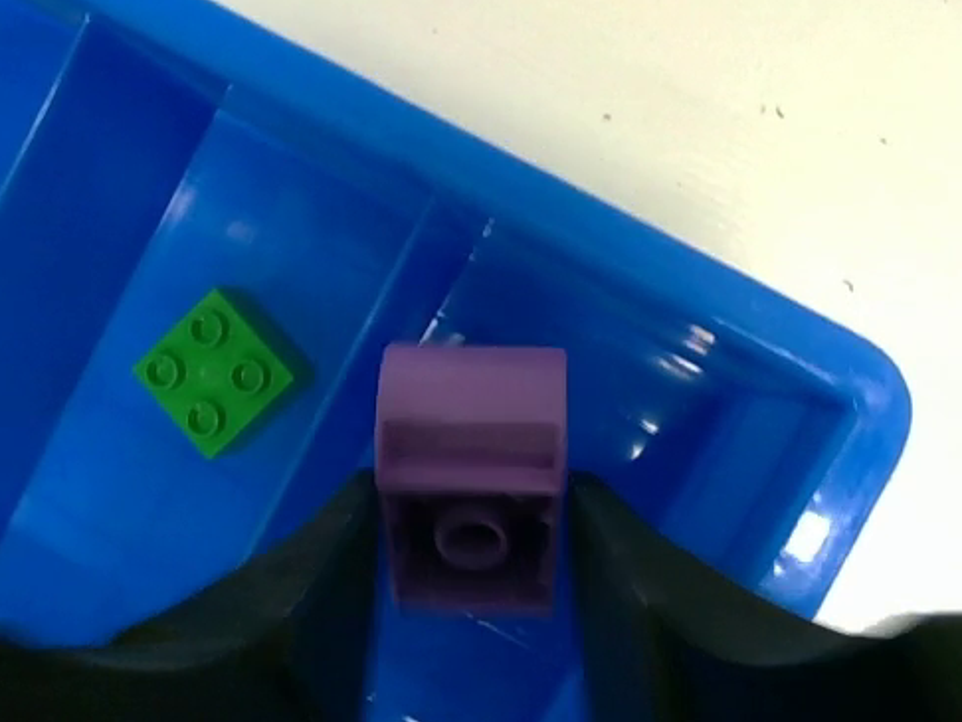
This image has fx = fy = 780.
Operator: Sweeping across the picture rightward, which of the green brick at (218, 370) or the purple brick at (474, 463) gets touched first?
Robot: The green brick
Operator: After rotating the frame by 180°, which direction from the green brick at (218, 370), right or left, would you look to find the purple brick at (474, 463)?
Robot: Left
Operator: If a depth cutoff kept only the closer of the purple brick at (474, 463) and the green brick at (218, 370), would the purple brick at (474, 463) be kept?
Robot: Yes
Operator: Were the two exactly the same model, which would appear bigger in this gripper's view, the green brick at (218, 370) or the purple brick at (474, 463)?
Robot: The purple brick
